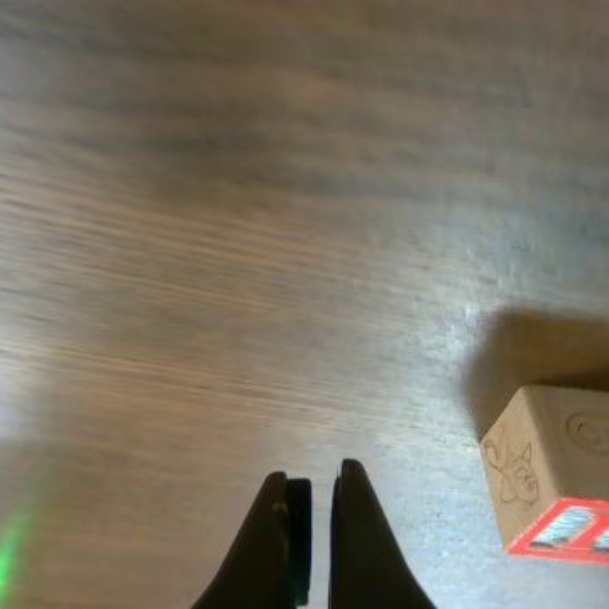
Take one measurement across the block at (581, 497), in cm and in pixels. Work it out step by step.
Real size ≈ 3.9 cm
Endpoints: (576, 558), (590, 391)
Apparent size = √((590 - 576)² + (558 - 391)²) = 168 px
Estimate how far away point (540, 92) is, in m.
0.09
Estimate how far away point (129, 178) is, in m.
0.10
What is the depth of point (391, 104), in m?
0.09
